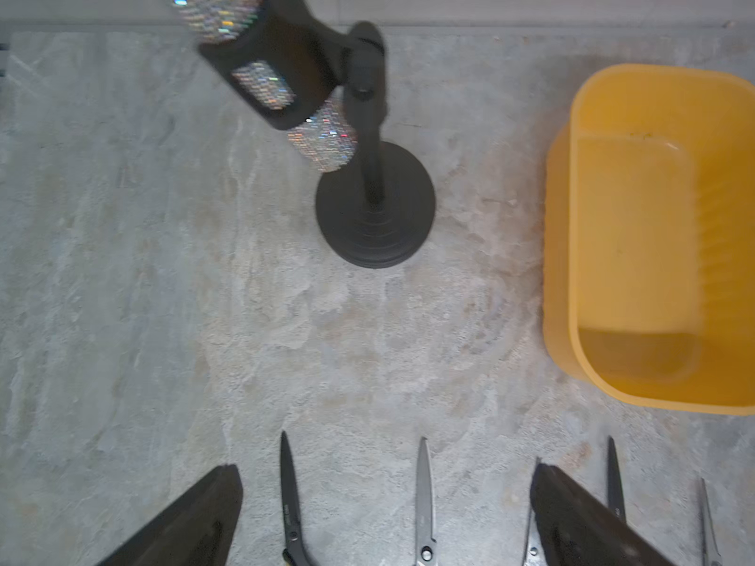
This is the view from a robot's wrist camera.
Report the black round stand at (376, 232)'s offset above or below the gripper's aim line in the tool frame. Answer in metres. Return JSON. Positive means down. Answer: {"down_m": -0.006}
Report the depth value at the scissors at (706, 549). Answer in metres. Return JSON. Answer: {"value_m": 0.255}
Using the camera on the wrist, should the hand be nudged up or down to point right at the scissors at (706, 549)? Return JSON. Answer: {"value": "down"}
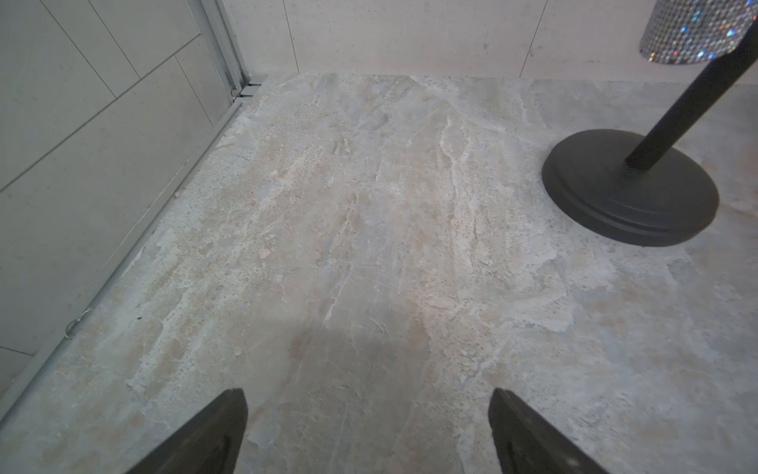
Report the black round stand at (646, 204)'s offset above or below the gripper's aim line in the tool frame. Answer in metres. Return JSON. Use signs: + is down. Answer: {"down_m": -0.028}
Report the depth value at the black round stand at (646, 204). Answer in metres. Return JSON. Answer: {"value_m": 0.181}
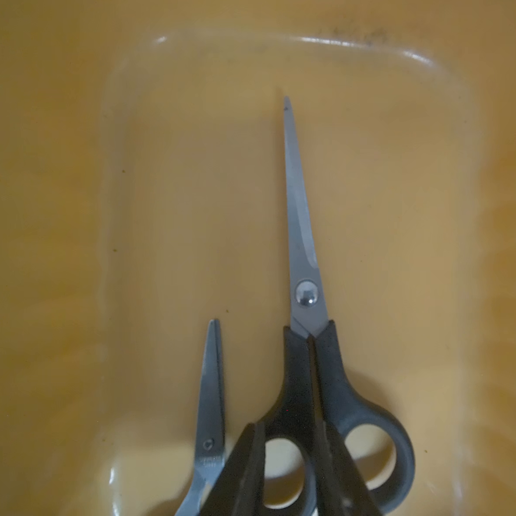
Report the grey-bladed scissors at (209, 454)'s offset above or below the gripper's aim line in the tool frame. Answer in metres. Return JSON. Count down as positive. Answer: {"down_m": 0.009}
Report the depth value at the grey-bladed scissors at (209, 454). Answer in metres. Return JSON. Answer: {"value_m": 0.097}
